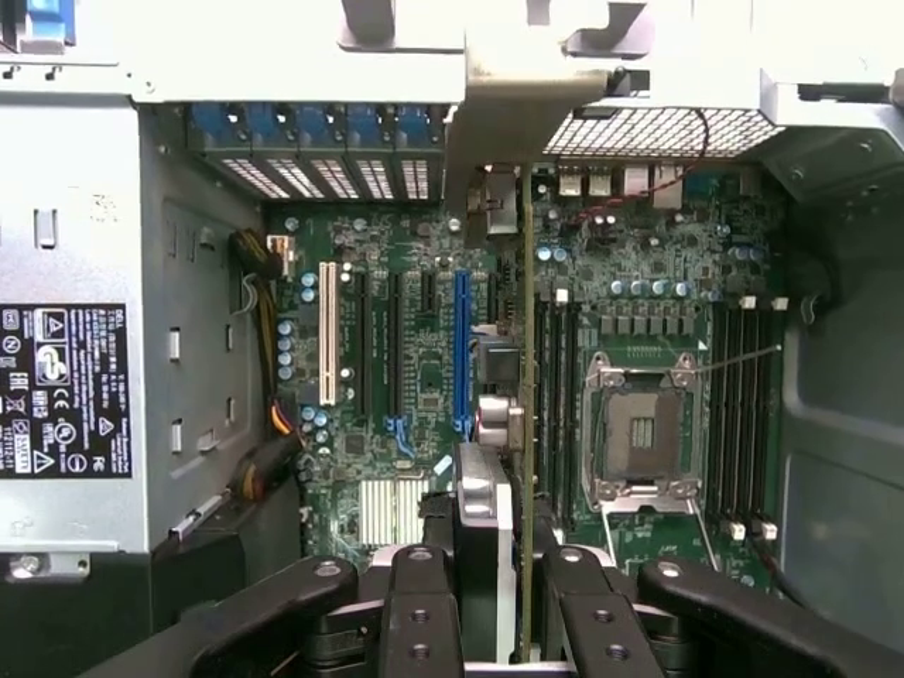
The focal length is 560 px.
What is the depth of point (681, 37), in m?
0.364
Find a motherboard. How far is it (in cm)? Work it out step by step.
Position in the image: (657, 324)
Edge pixels: (278, 369), (778, 376)
Apparent span = √((778 − 278)² + (376 − 369)²) = 500 px
True span ≈ 31.7 cm
Distance from the camera = focal length × true span ÷ apparent span = 560 × 31.7 ÷ 500 = 35.5 cm
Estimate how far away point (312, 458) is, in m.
0.349
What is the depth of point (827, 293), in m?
0.321
